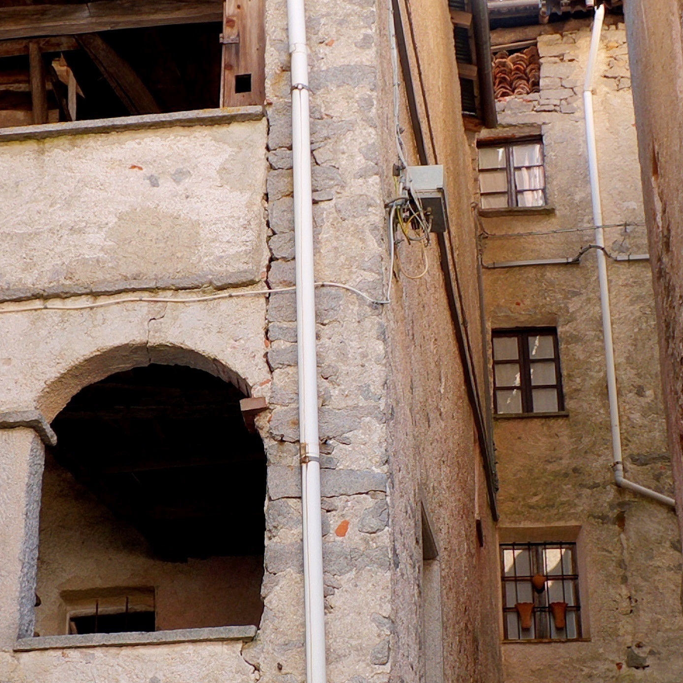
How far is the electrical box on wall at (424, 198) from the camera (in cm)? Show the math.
Endpoints: (426, 164), (431, 231)
True size ≈ 37.5 cm
Size in the image = √((431 − 426)² + (231 − 164)²) = 67 px
Focal length ≈ 1630 px
Depth = focal length × true size / size in the image = 1630 × 37.5 / 67 = 912.3 cm
